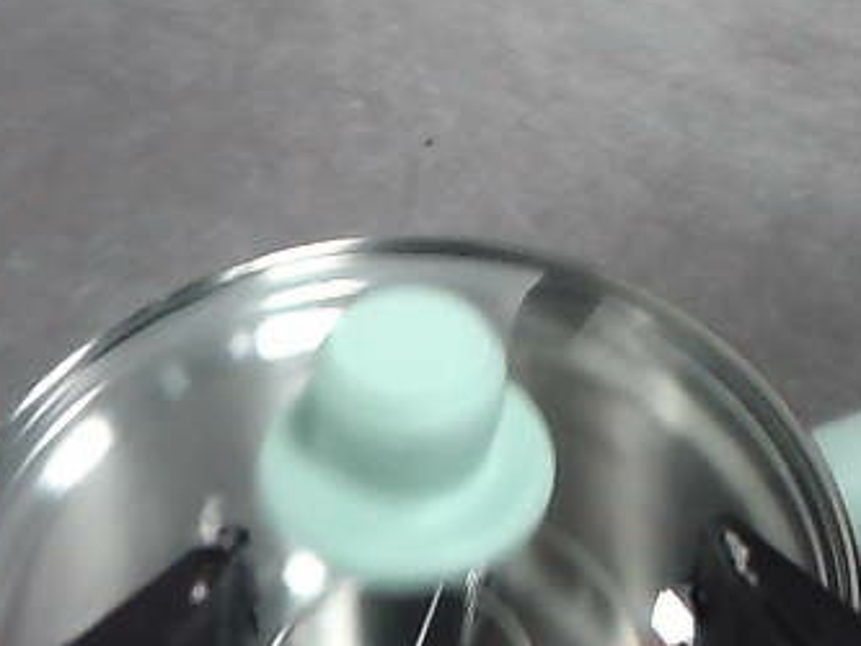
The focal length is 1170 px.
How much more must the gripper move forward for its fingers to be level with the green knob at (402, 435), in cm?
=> About 5.5 cm along the axis.
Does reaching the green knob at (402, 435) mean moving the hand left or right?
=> Left, judging by the image.
